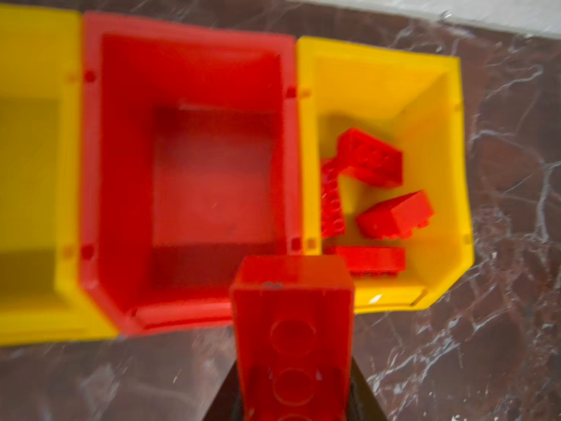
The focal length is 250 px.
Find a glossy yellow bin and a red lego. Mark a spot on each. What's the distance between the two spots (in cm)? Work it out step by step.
Glossy yellow bin: at (393, 93), depth ≈ 20.6 cm
Red lego: at (391, 220), depth ≈ 18.9 cm
Difference across the image ≈ 9.7 cm
Depth difference = 20.6 − 18.9 = 1.7 cm
Distance = √(difference across the image² + depth difference²) = √(9.7² + 1.7²) = 9.8 cm
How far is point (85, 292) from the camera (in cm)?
13.5
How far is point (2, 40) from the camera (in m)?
0.143
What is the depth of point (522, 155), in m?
0.287
